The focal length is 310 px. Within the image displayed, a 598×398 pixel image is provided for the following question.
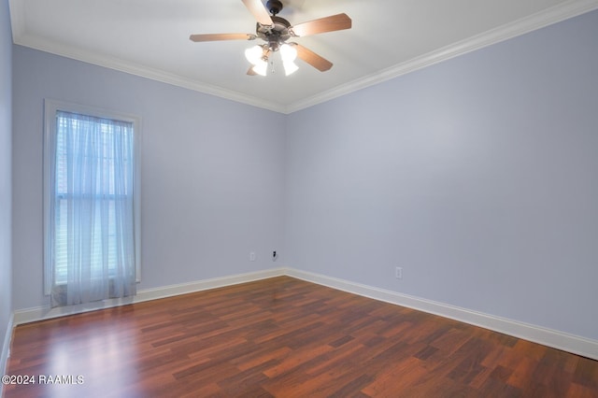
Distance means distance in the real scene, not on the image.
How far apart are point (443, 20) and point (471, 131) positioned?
3.35ft

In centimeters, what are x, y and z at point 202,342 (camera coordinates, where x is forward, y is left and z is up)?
(251, 78, -116)

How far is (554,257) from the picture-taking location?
2479mm

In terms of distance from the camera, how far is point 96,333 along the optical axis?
8.77 ft

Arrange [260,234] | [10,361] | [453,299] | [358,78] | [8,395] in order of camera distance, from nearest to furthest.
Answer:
[8,395] → [10,361] → [453,299] → [358,78] → [260,234]

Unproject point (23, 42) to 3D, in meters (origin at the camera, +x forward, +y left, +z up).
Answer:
(2.87, 2.54, 1.45)

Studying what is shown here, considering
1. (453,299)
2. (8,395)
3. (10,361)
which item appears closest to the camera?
(8,395)

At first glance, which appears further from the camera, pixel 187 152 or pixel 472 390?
pixel 187 152

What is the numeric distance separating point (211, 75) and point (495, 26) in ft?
9.70

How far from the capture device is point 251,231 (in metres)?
4.56

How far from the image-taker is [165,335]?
8.63 ft

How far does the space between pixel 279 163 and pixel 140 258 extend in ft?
7.88

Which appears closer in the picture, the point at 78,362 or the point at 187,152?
the point at 78,362

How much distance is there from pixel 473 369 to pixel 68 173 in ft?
12.6

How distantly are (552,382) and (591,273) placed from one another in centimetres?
90

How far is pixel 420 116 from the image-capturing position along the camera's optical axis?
11.0ft

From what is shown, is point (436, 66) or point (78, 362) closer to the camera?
point (78, 362)

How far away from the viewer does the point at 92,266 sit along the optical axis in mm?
3176

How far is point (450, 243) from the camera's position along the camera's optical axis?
308 centimetres

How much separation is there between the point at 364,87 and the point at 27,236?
391 centimetres

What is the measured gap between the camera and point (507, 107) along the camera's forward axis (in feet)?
9.00

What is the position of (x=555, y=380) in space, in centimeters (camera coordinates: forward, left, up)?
(201, -165, -117)

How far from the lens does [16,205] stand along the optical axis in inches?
112
